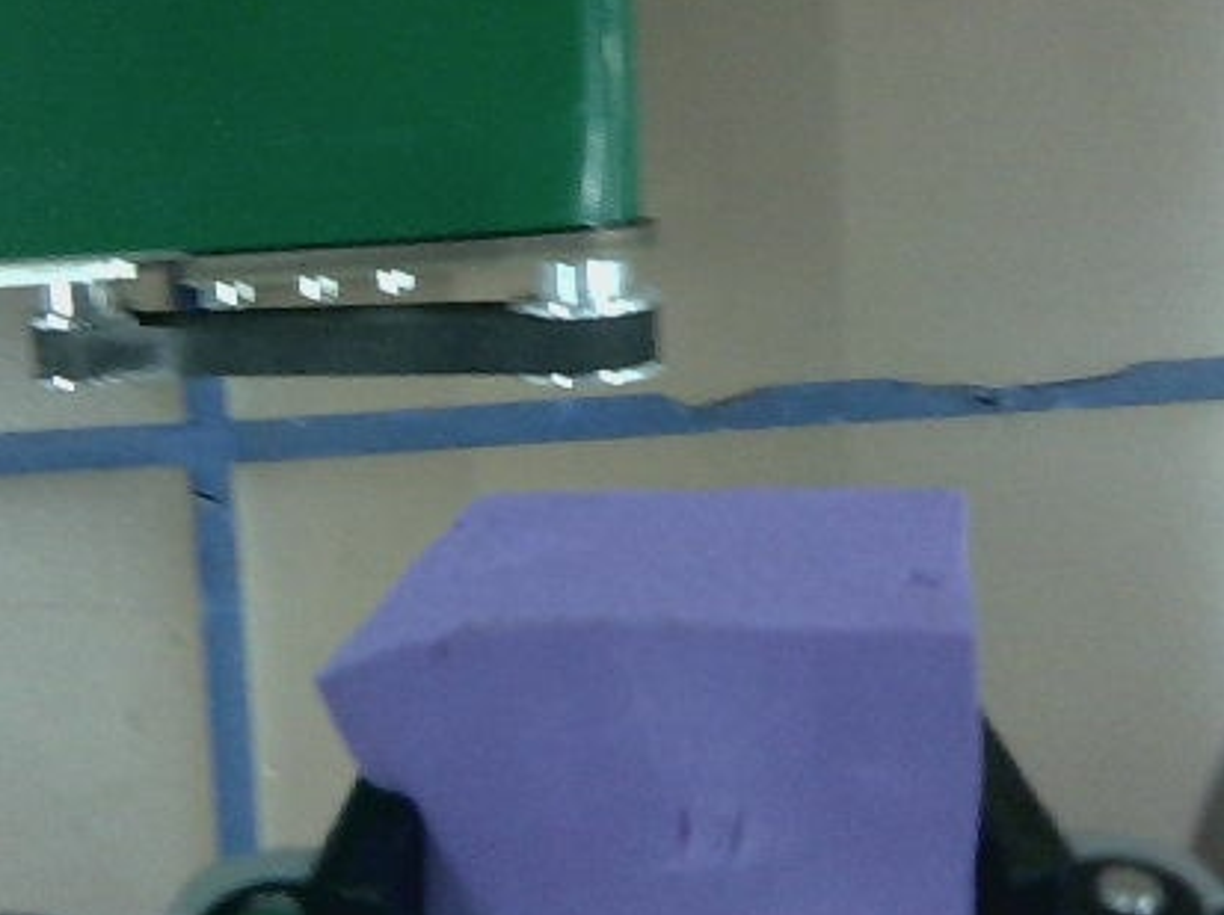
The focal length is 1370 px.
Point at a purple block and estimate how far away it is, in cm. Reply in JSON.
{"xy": [674, 724], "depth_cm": 12.8}
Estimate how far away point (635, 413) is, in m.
0.313
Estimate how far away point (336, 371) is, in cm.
25.9
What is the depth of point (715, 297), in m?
0.310
